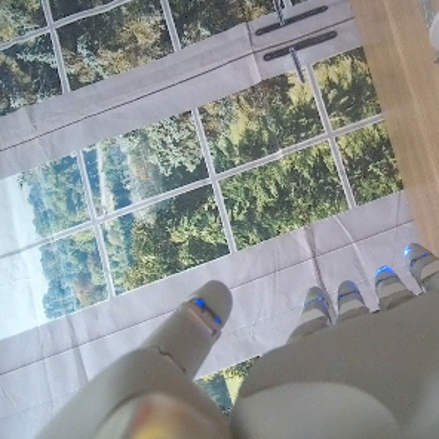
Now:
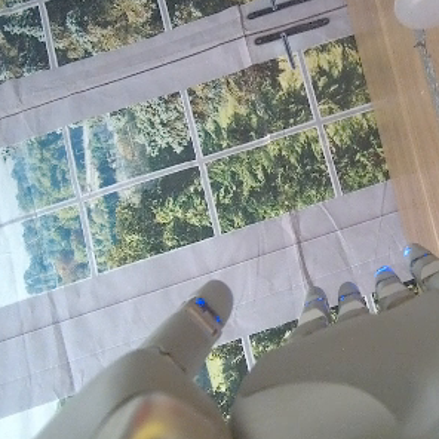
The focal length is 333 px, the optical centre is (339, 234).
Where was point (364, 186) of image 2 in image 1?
[378, 196]
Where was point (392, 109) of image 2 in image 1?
[406, 120]
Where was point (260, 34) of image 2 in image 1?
[269, 50]
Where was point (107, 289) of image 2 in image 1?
[125, 311]
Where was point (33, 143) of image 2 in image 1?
[48, 168]
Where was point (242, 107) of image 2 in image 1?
[253, 123]
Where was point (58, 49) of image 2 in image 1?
[70, 74]
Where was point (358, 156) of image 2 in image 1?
[370, 167]
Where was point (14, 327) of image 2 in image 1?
[34, 352]
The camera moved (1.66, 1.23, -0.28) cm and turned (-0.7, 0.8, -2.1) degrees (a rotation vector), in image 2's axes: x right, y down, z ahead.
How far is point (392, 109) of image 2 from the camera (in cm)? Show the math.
Match in image 1: (406, 120)
Lens distortion: small, but non-square pixels can throw off triangulation
Depth ≈ 40.7 cm
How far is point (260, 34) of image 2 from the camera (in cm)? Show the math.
Match in image 1: (269, 50)
Lens distortion: small, but non-square pixels can throw off triangulation
Depth ≈ 54.5 cm
